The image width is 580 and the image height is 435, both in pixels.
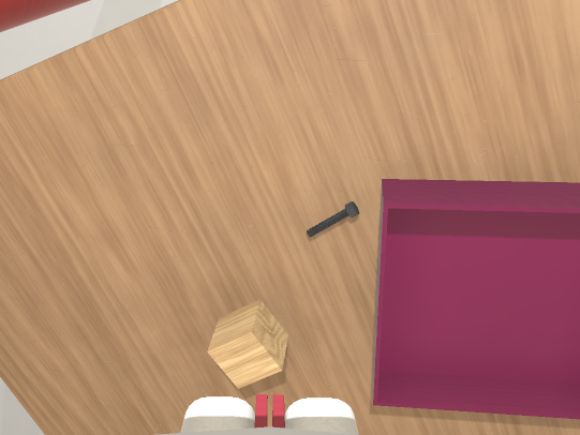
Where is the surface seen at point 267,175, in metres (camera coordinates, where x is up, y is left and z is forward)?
(0.028, 0.015, 0.397)

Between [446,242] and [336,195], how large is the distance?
0.08m

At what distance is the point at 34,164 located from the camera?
41.3cm

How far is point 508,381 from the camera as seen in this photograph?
1.468ft

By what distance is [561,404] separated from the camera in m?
0.43

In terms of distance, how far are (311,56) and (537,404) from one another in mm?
293

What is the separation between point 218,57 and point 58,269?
21.4cm

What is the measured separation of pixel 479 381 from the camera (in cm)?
44.8

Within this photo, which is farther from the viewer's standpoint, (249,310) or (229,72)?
(249,310)

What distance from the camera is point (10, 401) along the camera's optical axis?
163.8 centimetres

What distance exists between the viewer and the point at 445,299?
16.68 inches

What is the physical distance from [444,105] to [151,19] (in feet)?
0.61

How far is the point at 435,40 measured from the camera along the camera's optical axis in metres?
0.34

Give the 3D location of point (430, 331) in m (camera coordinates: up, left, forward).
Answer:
(-0.084, -0.104, 0.438)

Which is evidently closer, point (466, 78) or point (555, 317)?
point (466, 78)

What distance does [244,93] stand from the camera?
0.37 metres

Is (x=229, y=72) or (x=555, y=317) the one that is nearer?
(x=229, y=72)

